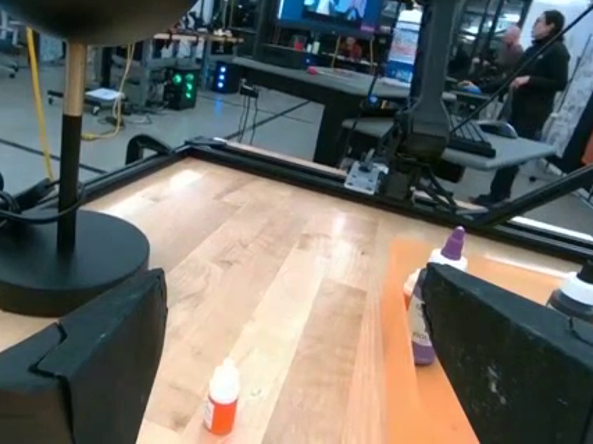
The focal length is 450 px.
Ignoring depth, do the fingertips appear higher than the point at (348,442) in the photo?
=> Yes.
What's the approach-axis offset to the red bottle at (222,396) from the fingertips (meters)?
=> 0.119 meters forward.
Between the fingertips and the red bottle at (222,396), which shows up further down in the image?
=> The red bottle at (222,396) is further down in the image.
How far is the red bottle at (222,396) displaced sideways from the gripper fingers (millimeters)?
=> Roughly 27 millimeters to the left for the red bottle at (222,396).
